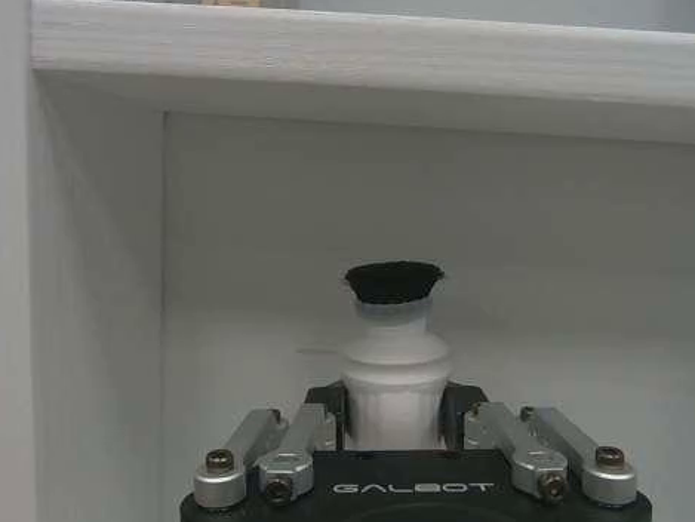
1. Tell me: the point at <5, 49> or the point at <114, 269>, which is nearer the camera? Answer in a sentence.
The point at <5, 49> is nearer.
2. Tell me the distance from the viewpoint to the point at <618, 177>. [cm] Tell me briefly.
Estimated at 23.0 centimeters.
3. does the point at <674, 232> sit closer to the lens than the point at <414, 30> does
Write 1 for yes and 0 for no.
0
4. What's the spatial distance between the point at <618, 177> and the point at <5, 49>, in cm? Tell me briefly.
Somewhere around 21.1 centimeters.
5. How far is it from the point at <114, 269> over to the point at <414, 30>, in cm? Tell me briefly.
Around 12.4 centimeters, point to point.
